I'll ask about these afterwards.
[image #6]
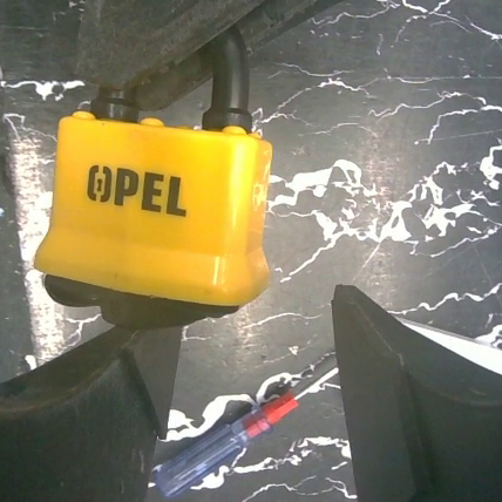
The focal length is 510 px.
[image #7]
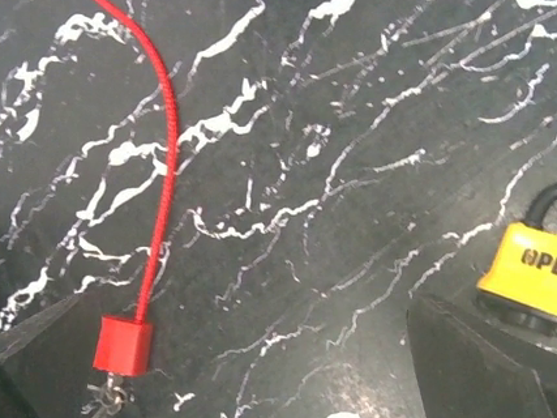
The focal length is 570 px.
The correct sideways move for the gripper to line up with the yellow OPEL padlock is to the right.
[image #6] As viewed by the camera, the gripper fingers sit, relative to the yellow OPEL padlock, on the right.
